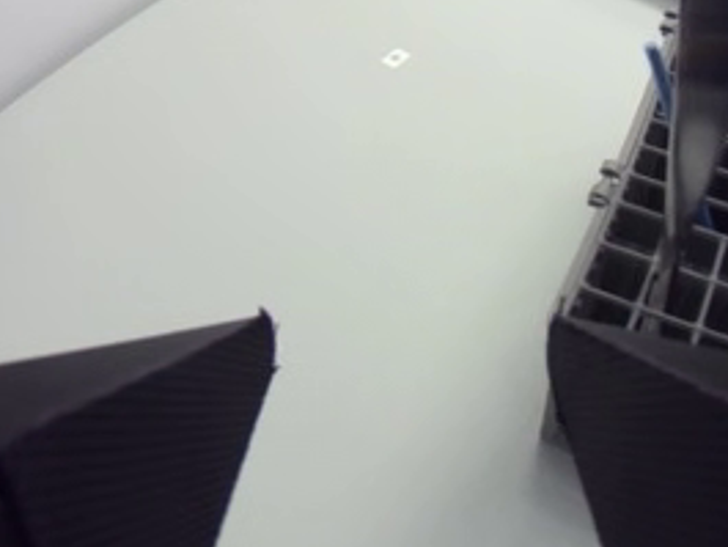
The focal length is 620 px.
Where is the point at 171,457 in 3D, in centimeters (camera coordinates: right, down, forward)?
(-2.4, 2.4, 7.5)

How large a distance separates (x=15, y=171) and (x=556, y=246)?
1.336 feet

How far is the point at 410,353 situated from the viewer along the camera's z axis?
30.7 centimetres

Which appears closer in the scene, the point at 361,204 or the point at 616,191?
the point at 616,191

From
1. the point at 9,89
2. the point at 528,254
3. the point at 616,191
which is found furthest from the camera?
the point at 9,89

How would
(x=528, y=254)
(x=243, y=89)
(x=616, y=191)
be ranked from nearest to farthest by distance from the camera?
1. (x=616, y=191)
2. (x=528, y=254)
3. (x=243, y=89)

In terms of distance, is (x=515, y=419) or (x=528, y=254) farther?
(x=528, y=254)

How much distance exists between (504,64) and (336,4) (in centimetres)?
16.1

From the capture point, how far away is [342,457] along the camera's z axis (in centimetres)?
28.4

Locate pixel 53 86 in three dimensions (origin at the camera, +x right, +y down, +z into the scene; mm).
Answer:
(-283, -156, 494)

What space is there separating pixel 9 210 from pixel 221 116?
0.598 ft

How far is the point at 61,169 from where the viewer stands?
1.414ft

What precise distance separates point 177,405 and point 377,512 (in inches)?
8.41

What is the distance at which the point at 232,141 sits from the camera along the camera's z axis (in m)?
0.411

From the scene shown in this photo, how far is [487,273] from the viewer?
0.321 m

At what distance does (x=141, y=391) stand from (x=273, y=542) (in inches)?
9.02

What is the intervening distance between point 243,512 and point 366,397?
0.083 metres

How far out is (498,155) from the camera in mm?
361

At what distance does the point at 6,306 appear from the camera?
370 mm

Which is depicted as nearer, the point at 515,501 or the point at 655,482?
the point at 655,482

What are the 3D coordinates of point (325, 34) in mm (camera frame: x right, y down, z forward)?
(-32, -184, 456)

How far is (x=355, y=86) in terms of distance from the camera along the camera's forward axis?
416 mm

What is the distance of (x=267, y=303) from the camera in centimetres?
33.7
